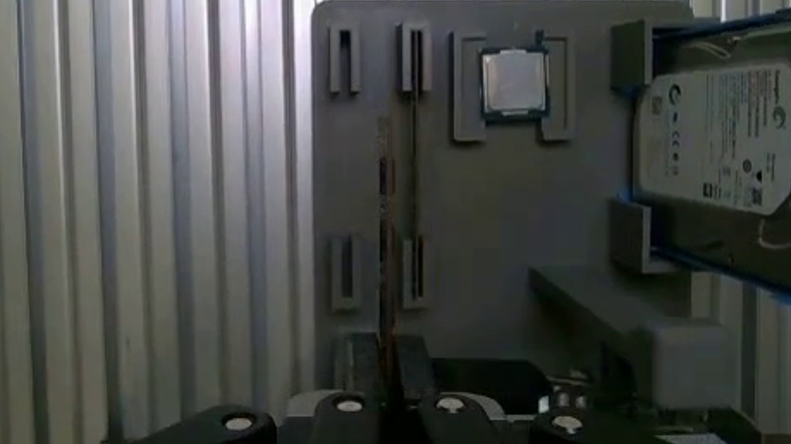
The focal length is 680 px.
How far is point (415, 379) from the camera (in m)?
0.133
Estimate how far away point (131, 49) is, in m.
0.358
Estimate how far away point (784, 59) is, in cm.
24.9
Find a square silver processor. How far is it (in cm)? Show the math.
Pixel: (513, 73)
Edge pixels: (514, 49), (514, 116)
Size in the image = 116 - 49 = 67 px
True size: about 3.4 cm
Distance = focal length * true size / size in the image = 680 * 3.4 / 67 = 34.5 cm
